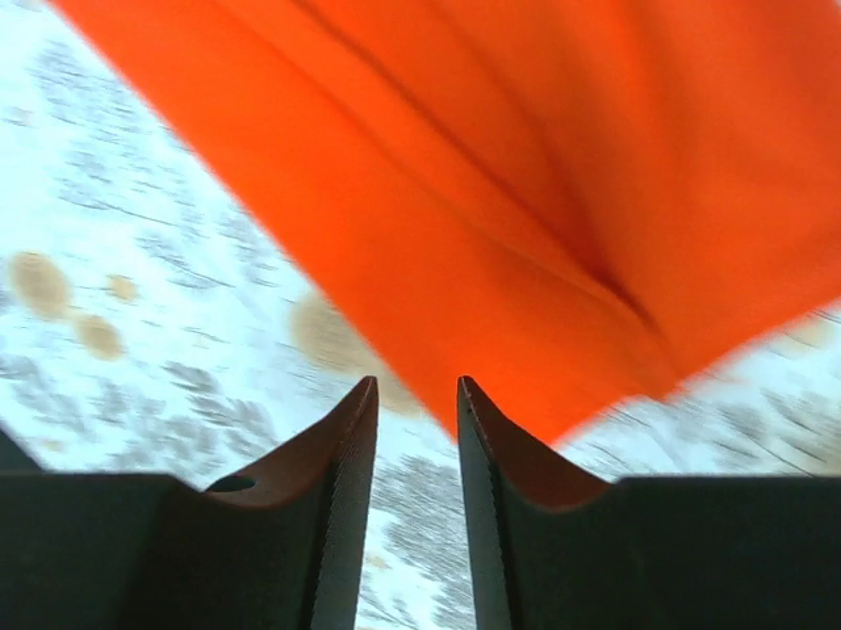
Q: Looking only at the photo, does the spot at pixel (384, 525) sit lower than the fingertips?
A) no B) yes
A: B)
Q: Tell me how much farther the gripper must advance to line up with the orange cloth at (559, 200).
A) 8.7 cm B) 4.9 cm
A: A)
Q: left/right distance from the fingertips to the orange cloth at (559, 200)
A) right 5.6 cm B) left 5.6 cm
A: A)
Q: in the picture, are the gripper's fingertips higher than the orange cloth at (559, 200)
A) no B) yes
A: A)
